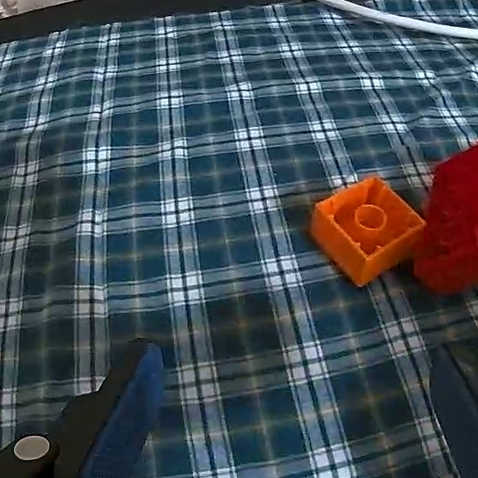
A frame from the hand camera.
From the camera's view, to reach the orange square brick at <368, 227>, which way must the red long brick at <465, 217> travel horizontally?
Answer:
left
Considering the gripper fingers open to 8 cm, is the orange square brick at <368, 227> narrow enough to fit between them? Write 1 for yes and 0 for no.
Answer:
1
